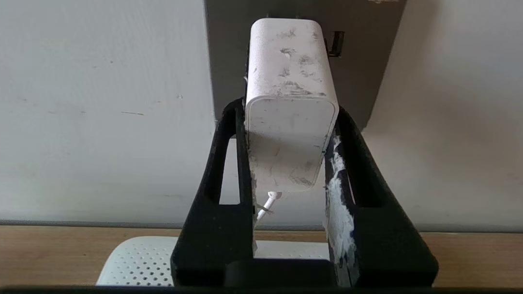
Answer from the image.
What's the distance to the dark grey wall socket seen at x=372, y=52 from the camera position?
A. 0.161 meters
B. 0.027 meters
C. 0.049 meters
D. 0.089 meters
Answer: A. 0.161 meters
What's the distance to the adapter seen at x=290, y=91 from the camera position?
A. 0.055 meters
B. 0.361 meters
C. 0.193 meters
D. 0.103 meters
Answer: D. 0.103 meters
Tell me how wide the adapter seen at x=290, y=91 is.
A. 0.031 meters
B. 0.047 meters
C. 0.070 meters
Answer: A. 0.031 meters
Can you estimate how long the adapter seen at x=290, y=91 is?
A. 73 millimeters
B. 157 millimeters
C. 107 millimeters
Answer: A. 73 millimeters
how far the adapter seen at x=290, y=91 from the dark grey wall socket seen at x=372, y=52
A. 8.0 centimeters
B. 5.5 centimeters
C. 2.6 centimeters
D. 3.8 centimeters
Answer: A. 8.0 centimeters
